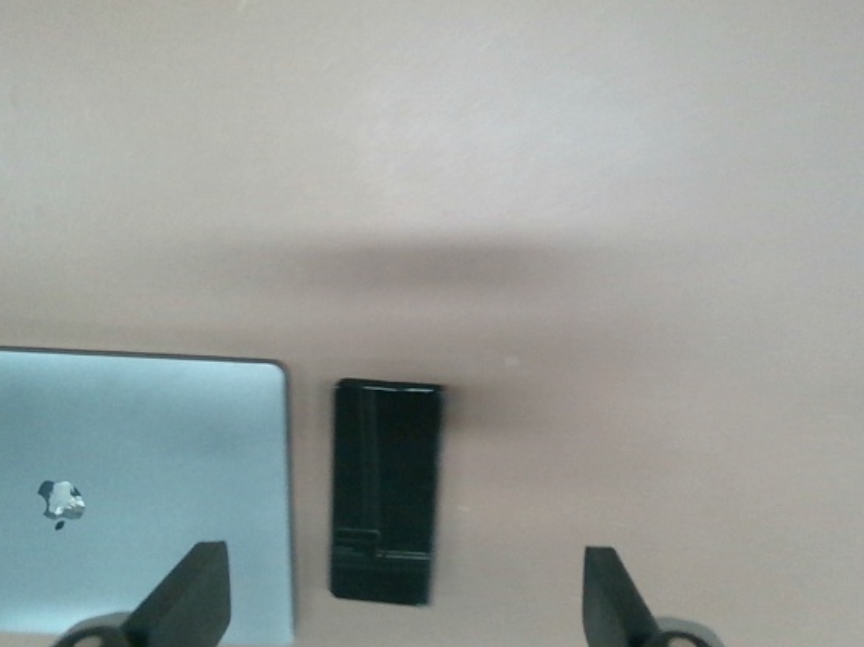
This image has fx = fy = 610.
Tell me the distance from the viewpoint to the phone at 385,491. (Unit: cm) 40 cm
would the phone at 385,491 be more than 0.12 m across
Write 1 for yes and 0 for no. 0
